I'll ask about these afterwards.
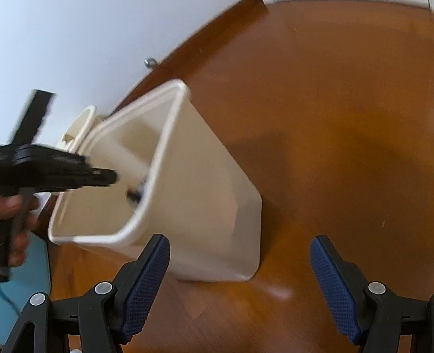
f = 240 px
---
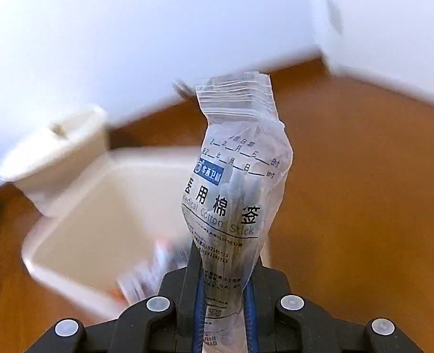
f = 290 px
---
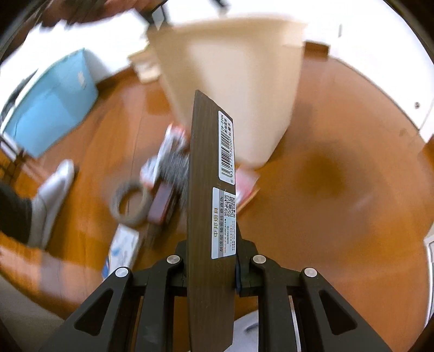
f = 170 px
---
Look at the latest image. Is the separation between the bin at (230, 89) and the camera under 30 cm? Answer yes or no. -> Yes.
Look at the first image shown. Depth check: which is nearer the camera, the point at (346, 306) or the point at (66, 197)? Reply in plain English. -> In the comparison between the point at (346, 306) and the point at (66, 197), the closer to the camera is the point at (346, 306).
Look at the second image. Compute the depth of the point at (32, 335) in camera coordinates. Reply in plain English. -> Looking through the camera, the point at (32, 335) is about 45.0 cm away.
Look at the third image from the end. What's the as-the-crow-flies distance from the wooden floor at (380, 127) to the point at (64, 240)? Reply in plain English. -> The straight-line distance between the wooden floor at (380, 127) and the point at (64, 240) is 55.4 cm.
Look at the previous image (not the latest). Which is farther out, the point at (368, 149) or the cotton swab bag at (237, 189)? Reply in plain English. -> Of the point at (368, 149) and the cotton swab bag at (237, 189), the one with the larger depth is the point at (368, 149).
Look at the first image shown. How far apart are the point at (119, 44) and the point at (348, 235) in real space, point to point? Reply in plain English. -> The point at (119, 44) and the point at (348, 235) sit about 104.6 cm from each other.
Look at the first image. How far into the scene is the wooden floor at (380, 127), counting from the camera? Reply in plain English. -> Along the camera's viewing axis, the wooden floor at (380, 127) is 37.8 cm out.
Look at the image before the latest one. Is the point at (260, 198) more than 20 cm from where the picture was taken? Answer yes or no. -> No.
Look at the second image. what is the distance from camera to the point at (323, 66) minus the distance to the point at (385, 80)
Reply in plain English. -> With the point at (385, 80) set to zero depth, the point at (323, 66) sits at 28.4 cm.
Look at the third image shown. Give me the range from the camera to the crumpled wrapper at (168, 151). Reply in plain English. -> Along the camera's viewing axis, the crumpled wrapper at (168, 151) is 33.0 cm out.
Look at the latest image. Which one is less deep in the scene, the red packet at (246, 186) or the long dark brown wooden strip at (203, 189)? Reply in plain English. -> Of the red packet at (246, 186) and the long dark brown wooden strip at (203, 189), the shallower in depth is the long dark brown wooden strip.
